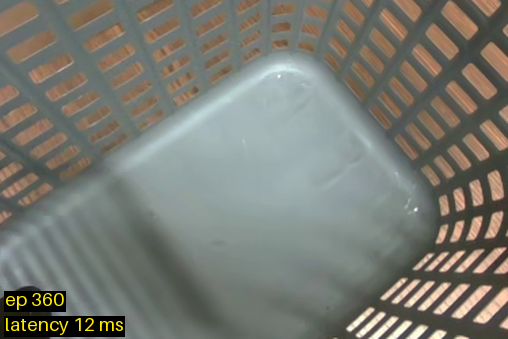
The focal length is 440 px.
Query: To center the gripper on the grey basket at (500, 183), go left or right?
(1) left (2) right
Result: (2)
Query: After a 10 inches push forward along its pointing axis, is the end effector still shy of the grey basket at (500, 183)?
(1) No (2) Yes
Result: (1)
